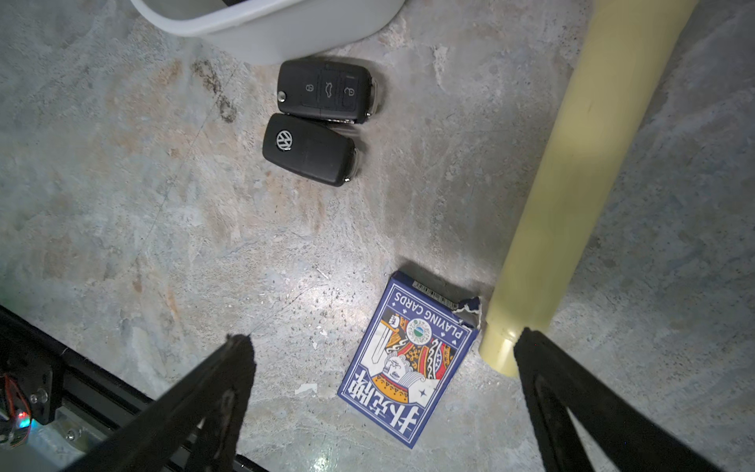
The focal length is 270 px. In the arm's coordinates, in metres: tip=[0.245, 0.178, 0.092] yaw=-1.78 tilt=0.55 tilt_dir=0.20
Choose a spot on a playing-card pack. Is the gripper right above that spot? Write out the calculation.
Playing-card pack: pixel (407, 358)
Where the gripper would land: (409, 326)
Gap right in the image ≈ -0.001 m
Gap up in the image ≈ -0.020 m
Image right, in the arm's axes = (cos(yaw), sin(yaw)) = (cos(-1.78), sin(-1.78)) = (-0.208, -0.978)
Image up, in the arm's axes = (-sin(yaw), cos(yaw)) = (0.978, -0.208)
Move = gap right * image right + gap up * image up = -0.001 * (-0.208, -0.978) + (-0.020) * (0.978, -0.208) = (-0.019, 0.005) m
Target = tip + move = (0.245, 0.178) + (-0.019, 0.005) = (0.226, 0.183) m
Length of the move = sqrt((-0.019)^2 + 0.005^2) = 0.01965 m
Lined up (within 0.02 m)? 0.01965 < 0.02, so yes
